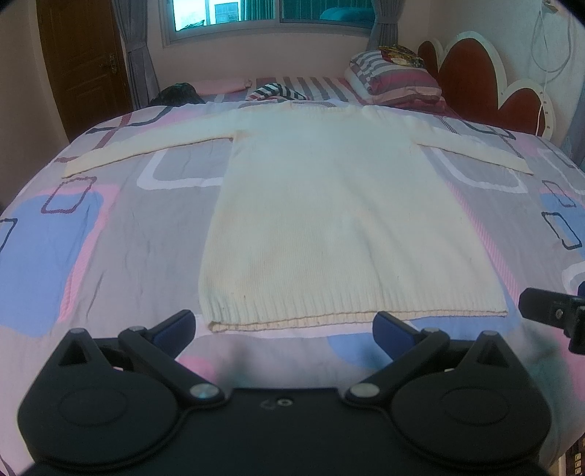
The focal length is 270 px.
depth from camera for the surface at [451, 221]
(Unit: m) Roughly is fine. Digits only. 0.34
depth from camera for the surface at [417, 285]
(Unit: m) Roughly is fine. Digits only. 0.27
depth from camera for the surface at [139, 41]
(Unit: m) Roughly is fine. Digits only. 1.34
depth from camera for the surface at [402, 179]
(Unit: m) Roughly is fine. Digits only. 0.40
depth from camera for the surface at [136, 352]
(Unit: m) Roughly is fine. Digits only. 0.08
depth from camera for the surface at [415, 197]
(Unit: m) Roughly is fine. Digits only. 0.38
